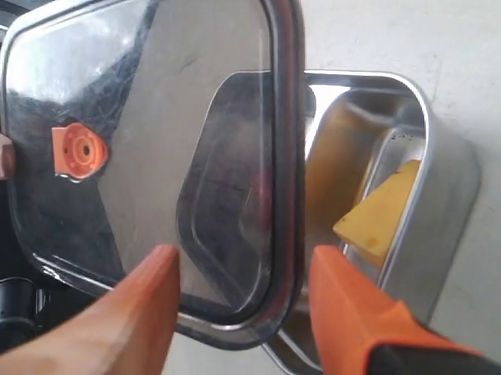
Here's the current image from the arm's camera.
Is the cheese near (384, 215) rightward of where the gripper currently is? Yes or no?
yes

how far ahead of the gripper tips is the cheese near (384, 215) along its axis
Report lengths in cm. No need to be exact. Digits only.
8

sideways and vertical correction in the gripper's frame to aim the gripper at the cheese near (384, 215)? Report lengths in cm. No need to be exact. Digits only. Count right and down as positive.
7, 2

